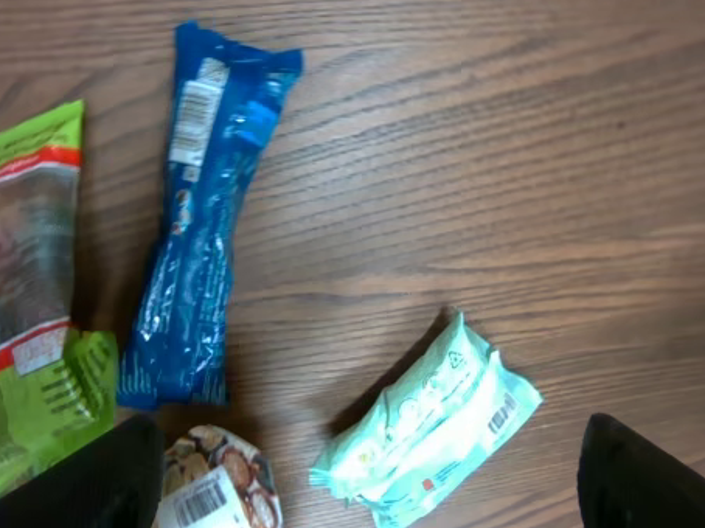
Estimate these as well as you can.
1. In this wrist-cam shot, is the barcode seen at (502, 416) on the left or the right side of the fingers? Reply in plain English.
To grasp the barcode seen at (502, 416), the jaws have to slide right.
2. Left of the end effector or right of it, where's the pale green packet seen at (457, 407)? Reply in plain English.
The pale green packet seen at (457, 407) lies to the gripper's right.
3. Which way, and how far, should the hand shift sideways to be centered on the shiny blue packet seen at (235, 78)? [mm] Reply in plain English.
The lateral move that lines the hand up with the shiny blue packet seen at (235, 78) is 58 mm to the left.
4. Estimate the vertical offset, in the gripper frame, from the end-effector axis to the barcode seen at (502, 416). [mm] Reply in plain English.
The gripper's vertical error to the barcode seen at (502, 416), expressed in its own frame, is 132 mm down.
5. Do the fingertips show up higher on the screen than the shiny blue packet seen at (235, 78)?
No.
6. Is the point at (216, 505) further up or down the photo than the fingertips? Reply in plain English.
In the photo, the point at (216, 505) appears further down.
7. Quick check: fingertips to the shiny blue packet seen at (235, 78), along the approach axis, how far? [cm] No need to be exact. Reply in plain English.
Projected onto the approach axis, the distance from the fingertips to the shiny blue packet seen at (235, 78) comes to 17 cm.
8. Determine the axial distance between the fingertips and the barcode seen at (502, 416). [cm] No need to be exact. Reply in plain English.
Along the gripper's pointing direction, the barcode seen at (502, 416) lies ahead of the fingertips by 15 cm.
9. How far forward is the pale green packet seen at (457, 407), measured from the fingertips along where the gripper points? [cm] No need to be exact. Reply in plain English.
In the gripper's forward direction, the gap from the tips to the pale green packet seen at (457, 407) measures 14 cm.
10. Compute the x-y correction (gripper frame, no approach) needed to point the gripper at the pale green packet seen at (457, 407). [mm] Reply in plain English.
The in-plane displacement from the gripper axis to the pale green packet seen at (457, 407) amounts to 51 mm to the right and 118 mm down.
